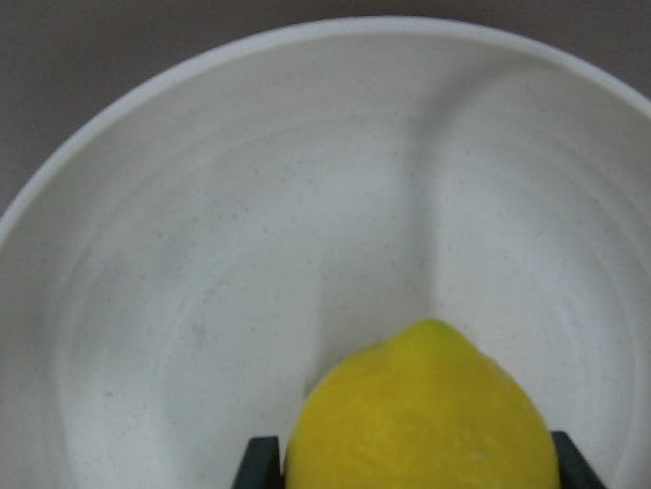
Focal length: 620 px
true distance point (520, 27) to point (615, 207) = 49 mm.
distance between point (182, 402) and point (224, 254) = 42 mm.
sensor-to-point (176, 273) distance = 154 mm.
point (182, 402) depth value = 164 mm.
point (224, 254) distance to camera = 154 mm.
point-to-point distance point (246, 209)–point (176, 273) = 23 mm.
